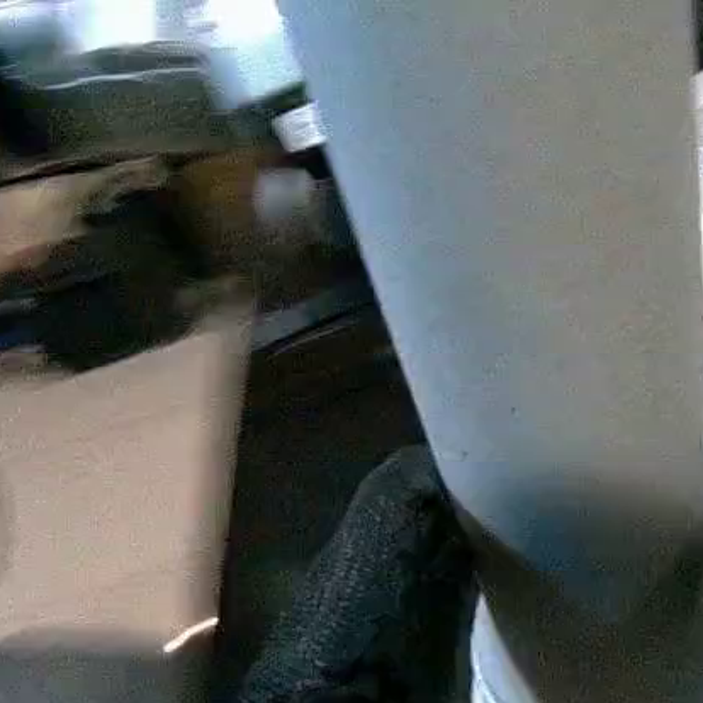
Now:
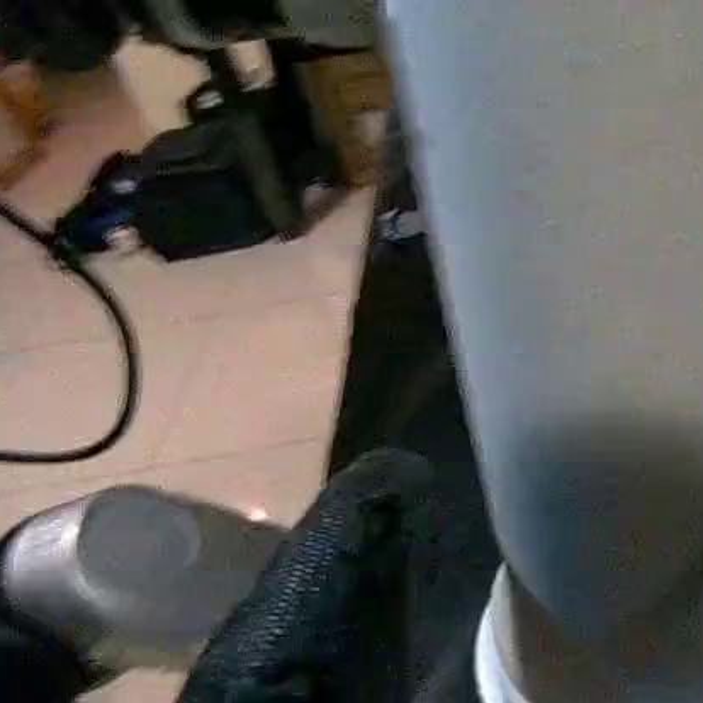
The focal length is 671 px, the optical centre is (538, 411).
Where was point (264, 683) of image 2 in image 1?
on the gripper
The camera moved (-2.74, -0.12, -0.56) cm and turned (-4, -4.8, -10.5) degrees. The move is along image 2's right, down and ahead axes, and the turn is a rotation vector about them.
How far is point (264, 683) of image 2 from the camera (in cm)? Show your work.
Same point in image 1: it moves with the camera, so can't triangulate
Estimated depth ≈ 5.2 cm
